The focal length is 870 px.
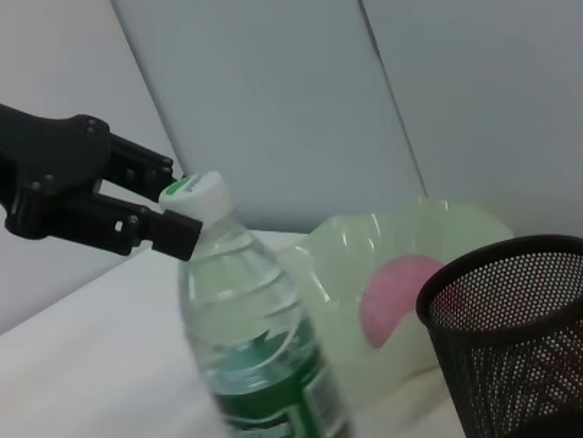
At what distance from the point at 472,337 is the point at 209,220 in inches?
5.06

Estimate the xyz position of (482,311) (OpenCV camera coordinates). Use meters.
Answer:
(0.091, 0.044, 0.418)

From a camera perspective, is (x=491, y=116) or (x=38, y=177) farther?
(x=491, y=116)

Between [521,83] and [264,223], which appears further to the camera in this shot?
[264,223]

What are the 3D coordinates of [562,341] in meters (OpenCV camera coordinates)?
(0.105, 0.048, 0.344)

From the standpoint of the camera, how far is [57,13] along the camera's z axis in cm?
91.5

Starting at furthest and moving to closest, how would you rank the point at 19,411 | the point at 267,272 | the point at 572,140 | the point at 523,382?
the point at 19,411 → the point at 572,140 → the point at 267,272 → the point at 523,382

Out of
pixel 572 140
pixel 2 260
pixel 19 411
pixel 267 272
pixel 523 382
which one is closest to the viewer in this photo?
pixel 523 382

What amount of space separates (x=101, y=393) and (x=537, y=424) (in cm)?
40.5

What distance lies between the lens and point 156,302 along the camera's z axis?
2.693 ft

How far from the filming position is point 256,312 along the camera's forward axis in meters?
0.409

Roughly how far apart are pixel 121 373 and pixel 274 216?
0.898ft

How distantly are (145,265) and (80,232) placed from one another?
56.1 cm

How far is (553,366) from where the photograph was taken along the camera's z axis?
348 millimetres

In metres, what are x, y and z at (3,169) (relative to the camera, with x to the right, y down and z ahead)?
(-0.123, -0.021, 0.375)

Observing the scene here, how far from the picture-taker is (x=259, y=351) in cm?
41.0

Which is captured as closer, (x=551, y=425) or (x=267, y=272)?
(x=551, y=425)

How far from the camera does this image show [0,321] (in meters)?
0.909

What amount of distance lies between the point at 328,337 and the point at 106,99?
46.0 cm

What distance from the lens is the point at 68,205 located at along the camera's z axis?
0.379m

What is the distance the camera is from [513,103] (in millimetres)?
594

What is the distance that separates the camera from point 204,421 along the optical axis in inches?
22.83

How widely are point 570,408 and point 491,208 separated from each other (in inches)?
12.58
